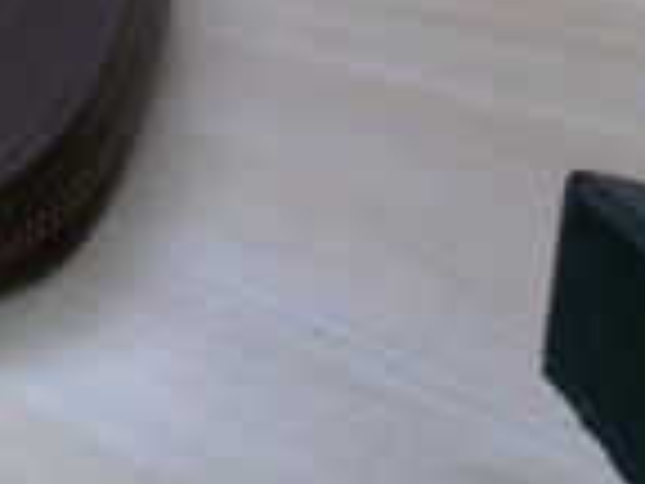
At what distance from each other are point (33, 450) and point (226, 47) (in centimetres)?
8.4

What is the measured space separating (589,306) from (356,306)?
0.213 ft

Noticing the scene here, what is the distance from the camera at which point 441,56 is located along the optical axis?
7.25 inches

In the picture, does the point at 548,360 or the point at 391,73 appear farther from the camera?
the point at 391,73

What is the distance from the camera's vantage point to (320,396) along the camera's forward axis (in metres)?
0.15

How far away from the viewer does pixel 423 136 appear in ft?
0.58

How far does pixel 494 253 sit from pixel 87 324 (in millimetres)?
68

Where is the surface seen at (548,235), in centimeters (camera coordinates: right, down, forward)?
(3.5, -0.1, 16.6)

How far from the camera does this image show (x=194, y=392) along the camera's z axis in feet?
0.51

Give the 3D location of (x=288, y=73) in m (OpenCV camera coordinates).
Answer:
(-0.007, -0.032, 0.184)

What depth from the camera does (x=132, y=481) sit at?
150mm

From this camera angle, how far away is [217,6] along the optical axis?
0.636 feet

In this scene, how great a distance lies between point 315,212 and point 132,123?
36mm

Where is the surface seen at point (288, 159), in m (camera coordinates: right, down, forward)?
(-0.006, -0.015, 0.176)

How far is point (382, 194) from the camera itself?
17.1cm

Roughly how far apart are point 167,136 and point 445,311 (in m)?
0.06

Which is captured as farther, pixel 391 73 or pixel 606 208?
pixel 391 73

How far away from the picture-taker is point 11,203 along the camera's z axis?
0.483 ft

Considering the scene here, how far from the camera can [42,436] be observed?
0.505 ft
